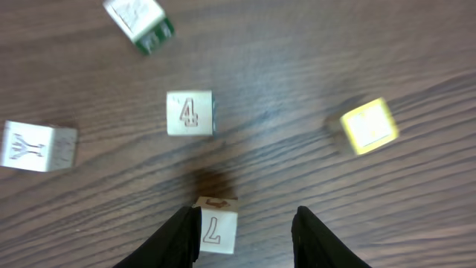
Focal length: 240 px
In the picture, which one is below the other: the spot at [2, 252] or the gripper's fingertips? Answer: The spot at [2, 252].
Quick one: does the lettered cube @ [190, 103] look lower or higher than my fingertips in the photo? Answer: Higher.
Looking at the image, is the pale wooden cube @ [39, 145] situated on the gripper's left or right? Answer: Left.
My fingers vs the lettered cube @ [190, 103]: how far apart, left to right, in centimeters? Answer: 3.2cm to the left.
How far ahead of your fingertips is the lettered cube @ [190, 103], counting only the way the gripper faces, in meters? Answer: Around 0.084m.
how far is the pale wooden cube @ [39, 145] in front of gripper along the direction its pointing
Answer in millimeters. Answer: Around 72mm.
